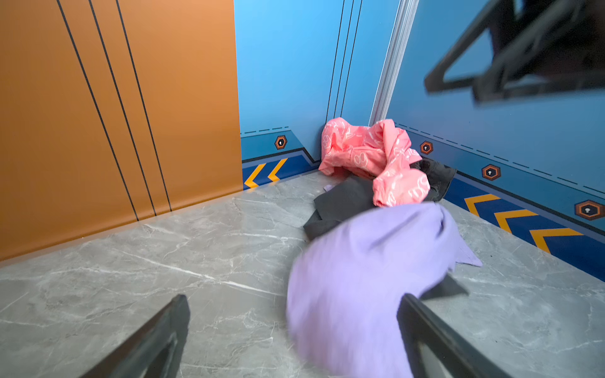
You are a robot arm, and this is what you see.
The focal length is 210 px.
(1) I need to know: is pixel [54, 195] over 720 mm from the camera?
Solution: Nope.
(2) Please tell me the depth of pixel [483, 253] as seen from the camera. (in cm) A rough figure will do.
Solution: Somewhere near 51 cm.
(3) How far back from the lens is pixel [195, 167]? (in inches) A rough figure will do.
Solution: Close to 22 in.
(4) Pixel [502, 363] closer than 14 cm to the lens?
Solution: Nope.
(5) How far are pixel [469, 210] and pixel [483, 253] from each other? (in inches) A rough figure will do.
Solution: I'd say 10 in.
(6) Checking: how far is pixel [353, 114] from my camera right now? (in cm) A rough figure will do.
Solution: I'd estimate 82 cm.
